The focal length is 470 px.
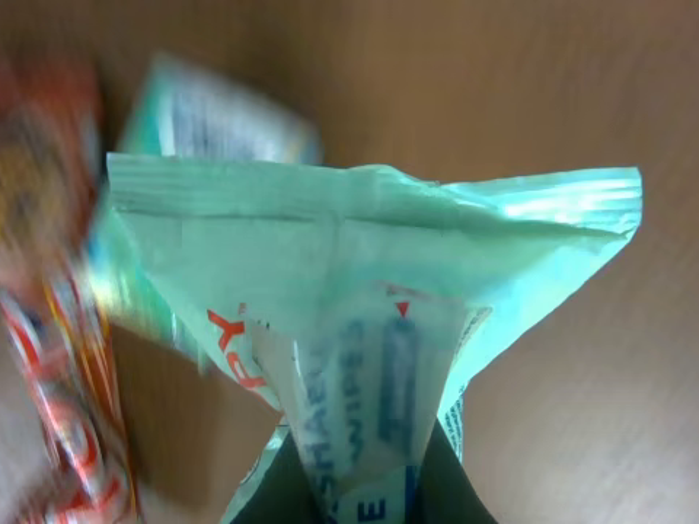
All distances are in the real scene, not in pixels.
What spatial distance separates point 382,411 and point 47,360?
0.433ft

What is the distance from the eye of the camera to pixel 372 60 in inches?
6.42

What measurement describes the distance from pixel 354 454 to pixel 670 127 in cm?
16.4

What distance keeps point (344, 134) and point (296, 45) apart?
0.114ft

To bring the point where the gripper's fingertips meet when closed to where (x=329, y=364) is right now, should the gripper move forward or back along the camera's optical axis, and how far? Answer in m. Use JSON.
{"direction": "back", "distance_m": 0.027}

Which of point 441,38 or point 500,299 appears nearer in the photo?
point 500,299

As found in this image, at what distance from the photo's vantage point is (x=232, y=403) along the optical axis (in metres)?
0.178

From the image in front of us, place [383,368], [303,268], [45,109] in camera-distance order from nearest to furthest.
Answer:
[383,368] → [303,268] → [45,109]

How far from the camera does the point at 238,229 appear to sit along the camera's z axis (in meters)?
0.096

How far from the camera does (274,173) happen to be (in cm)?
9.5

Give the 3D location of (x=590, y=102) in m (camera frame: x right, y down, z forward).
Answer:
(0.084, -0.055, 0.160)

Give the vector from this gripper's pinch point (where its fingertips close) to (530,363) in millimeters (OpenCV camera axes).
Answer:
(63, 2, 75)

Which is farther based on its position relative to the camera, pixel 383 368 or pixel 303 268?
pixel 303 268

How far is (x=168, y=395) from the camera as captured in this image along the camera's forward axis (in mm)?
178

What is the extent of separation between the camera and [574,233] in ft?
0.324

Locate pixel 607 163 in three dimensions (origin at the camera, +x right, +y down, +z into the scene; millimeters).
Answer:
(91, -34, 162)

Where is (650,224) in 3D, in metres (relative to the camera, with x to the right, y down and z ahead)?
(0.107, -0.013, 0.163)

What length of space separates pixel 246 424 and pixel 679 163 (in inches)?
7.16

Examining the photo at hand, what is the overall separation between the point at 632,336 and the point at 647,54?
9.9 centimetres

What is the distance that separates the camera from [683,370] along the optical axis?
167 mm

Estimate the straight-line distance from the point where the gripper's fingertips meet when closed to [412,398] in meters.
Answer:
0.033

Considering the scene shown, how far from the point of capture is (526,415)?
0.565ft

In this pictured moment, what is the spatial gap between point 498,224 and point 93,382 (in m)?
0.140

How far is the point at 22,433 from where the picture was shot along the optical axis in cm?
18.3

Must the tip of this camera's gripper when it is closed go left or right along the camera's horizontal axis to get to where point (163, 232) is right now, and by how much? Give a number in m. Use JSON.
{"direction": "left", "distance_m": 0.040}

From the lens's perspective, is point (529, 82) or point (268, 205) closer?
point (268, 205)

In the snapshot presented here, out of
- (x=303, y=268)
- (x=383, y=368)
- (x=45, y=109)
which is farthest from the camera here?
(x=45, y=109)
